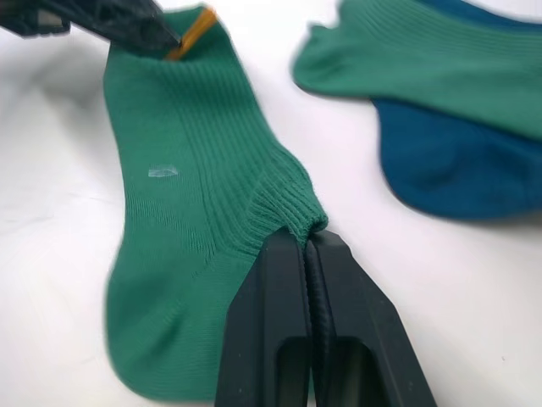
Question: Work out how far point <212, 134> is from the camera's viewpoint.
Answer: Roughly 159mm.

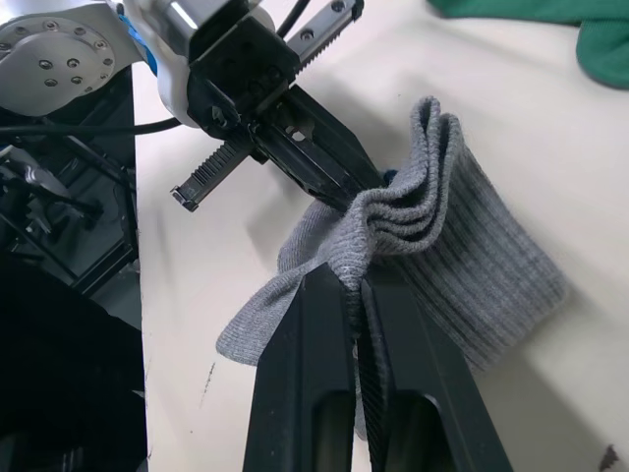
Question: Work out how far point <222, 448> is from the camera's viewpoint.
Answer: Roughly 166mm.

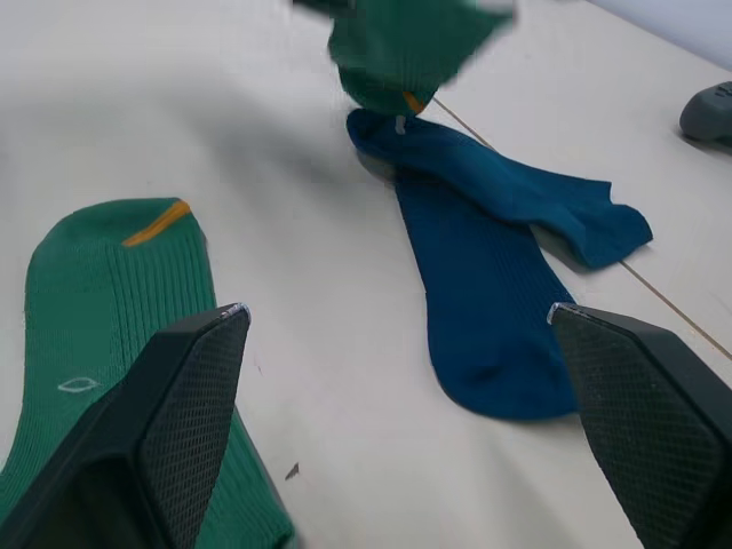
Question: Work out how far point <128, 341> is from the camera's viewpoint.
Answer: Roughly 195mm.

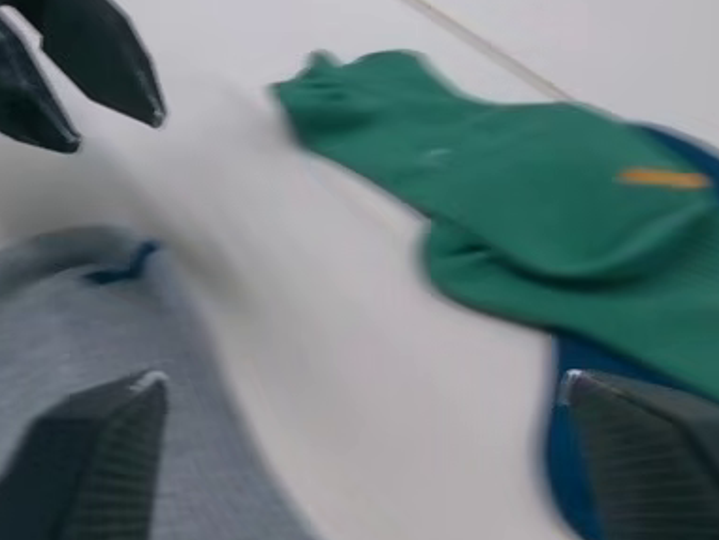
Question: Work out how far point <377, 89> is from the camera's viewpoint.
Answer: Roughly 374mm.

